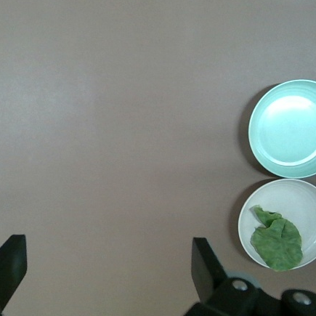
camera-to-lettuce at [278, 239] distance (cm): 58.9
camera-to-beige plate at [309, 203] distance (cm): 59.1
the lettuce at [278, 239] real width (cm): 9.7
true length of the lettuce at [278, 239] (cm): 15.4
